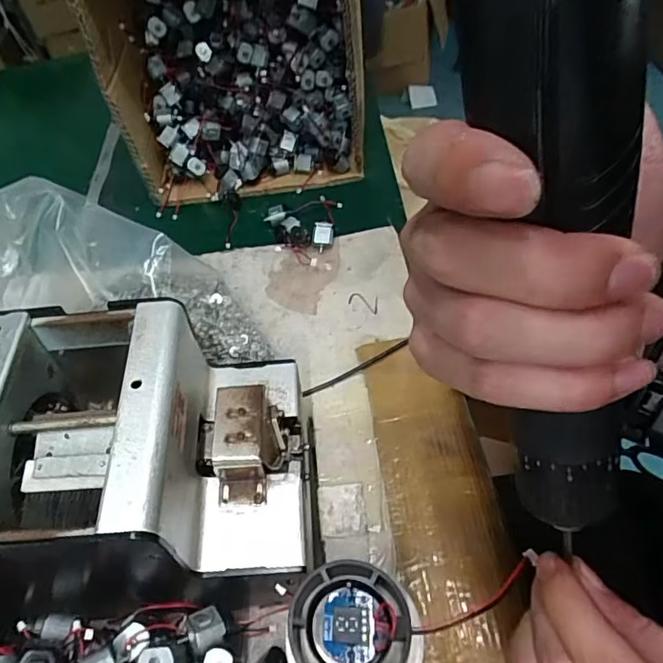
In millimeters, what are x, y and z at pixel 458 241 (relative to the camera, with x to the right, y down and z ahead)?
(33, -23, 138)

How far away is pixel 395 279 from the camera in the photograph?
45.9 centimetres

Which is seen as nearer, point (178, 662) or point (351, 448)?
point (178, 662)

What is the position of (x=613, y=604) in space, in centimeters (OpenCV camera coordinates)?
(10.9, 10.6, 20.7)

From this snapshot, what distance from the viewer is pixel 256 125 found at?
543mm

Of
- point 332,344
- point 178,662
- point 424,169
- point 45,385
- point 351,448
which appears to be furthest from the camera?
point 332,344

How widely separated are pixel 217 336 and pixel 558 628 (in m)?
0.259

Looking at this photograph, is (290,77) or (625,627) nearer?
(625,627)

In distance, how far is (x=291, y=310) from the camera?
45.5cm

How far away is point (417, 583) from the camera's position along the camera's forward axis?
0.307 meters

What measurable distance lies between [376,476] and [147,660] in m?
0.173

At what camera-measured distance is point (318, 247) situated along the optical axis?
0.488 metres

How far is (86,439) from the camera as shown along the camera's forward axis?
248 millimetres

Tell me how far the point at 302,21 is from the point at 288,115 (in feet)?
0.275

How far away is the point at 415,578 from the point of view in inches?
12.20

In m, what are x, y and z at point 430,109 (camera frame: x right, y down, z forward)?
(0.362, -0.821, 1.969)

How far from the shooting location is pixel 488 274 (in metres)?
0.135

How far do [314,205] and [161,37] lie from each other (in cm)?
24.7

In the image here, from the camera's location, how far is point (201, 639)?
257 millimetres

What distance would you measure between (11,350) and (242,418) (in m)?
0.123

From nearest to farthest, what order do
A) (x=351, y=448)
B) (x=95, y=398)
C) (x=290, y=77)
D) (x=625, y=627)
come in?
1. (x=625, y=627)
2. (x=95, y=398)
3. (x=351, y=448)
4. (x=290, y=77)

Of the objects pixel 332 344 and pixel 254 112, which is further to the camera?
pixel 254 112

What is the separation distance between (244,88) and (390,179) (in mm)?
184
